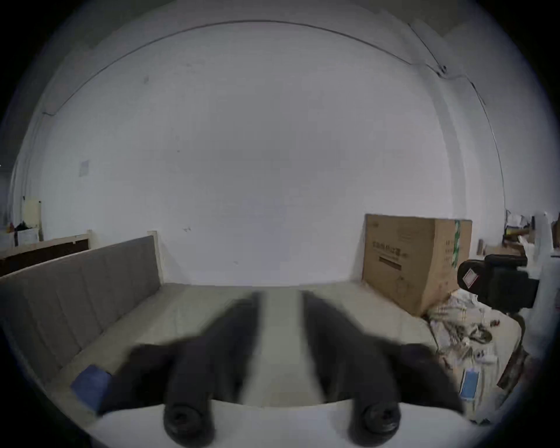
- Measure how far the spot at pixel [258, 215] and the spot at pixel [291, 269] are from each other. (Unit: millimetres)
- 418 mm
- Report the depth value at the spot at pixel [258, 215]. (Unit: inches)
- 40.8 in
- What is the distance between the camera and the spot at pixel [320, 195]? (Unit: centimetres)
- 106.9 cm
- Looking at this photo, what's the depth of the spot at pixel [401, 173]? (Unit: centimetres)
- 109.6 cm
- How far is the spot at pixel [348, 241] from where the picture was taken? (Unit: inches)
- 43.9 in
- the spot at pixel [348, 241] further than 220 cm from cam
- Nope
